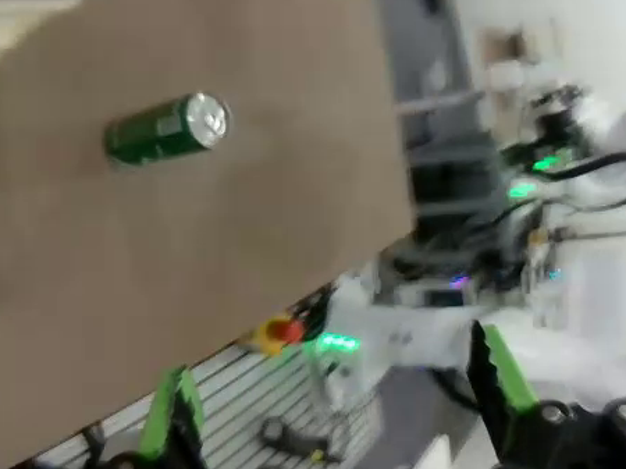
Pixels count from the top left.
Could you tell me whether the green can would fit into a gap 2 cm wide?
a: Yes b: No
b

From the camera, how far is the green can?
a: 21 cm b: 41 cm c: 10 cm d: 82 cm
b

